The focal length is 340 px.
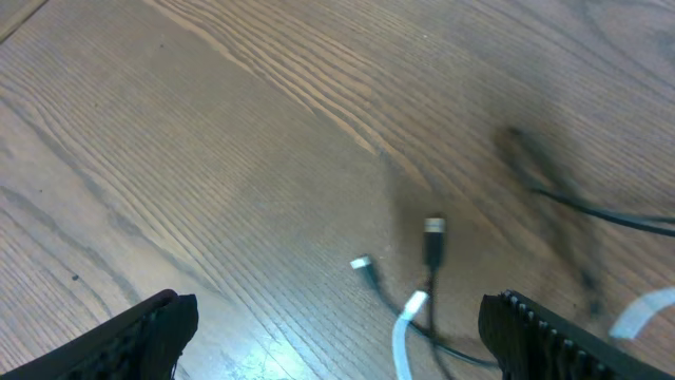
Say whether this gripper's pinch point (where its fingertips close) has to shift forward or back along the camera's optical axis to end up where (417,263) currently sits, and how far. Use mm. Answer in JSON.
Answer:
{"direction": "forward", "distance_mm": 194}

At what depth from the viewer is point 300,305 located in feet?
0.95

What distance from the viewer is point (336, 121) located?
1.096 feet

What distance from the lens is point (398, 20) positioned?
1.179ft

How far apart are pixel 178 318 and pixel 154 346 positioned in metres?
0.01

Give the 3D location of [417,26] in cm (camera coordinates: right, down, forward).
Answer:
(8.0, -17.0, 35.5)

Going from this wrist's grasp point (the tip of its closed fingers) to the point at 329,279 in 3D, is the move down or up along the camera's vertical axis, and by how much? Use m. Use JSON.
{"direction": "down", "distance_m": 0.043}

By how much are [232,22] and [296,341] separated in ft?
1.11

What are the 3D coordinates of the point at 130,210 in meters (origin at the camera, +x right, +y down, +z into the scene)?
(-0.205, 0.020, 0.332)

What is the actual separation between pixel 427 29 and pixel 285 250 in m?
0.27

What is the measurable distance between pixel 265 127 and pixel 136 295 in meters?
0.20

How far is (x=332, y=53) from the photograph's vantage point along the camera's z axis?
35.7 cm

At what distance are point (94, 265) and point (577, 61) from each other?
1.635ft

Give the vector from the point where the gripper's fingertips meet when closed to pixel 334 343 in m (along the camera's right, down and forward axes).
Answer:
(-0.003, 0.092, 0.184)

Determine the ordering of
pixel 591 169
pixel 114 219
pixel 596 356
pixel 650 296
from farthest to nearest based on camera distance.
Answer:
pixel 114 219 → pixel 591 169 → pixel 650 296 → pixel 596 356

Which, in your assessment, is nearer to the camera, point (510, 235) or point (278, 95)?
point (510, 235)

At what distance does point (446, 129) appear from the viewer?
320 millimetres

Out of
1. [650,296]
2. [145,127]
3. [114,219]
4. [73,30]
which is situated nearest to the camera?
[650,296]

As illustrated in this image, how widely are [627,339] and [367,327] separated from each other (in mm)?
196

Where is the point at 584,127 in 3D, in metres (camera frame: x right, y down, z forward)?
(0.220, -0.057, 0.306)

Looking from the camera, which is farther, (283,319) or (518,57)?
(518,57)

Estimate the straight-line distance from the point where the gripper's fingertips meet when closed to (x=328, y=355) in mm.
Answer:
208

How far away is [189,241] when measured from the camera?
317 mm

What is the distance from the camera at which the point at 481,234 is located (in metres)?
0.29

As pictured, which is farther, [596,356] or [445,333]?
[445,333]

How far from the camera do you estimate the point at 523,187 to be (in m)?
0.30

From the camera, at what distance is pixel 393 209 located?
0.999 ft
